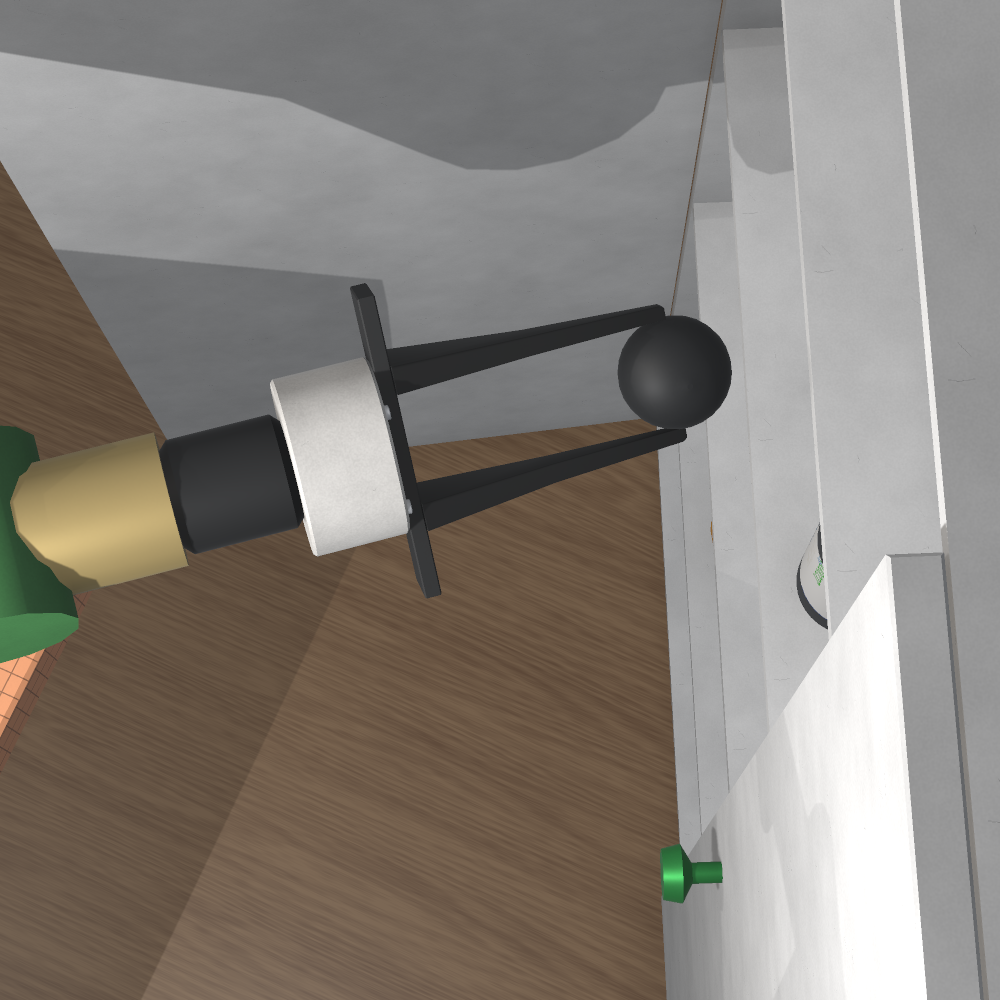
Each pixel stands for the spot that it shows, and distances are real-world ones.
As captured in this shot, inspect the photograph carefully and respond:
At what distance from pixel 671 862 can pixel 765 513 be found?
0.176 meters

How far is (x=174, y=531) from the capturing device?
72.4cm

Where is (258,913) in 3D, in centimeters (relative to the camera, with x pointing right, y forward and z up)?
(-17.1, 155.0, -29.2)

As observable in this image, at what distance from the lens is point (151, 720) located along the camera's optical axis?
158.7cm

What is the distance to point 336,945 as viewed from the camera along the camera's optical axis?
5.065 feet

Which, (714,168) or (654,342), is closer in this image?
(654,342)

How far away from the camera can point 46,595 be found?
2.344 feet

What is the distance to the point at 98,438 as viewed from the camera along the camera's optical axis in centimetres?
164.1

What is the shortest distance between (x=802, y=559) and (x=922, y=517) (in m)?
0.195

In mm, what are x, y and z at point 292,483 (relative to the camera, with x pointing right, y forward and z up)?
(-69, 732, 6)

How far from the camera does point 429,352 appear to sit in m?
0.744

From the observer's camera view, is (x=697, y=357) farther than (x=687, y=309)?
No

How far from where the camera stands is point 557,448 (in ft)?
5.355

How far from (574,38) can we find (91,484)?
0.401m

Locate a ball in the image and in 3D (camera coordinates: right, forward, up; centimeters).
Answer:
[674, 372], at (5.9, 74.6, 4.3)

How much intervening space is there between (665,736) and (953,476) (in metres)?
1.063

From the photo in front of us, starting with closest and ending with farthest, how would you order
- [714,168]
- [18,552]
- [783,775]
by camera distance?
[18,552], [783,775], [714,168]

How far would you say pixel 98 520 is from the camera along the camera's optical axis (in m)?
0.719
